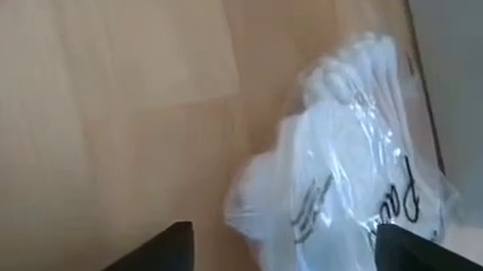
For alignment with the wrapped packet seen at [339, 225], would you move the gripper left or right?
Right.
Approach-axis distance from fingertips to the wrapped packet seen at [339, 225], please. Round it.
About 2cm.
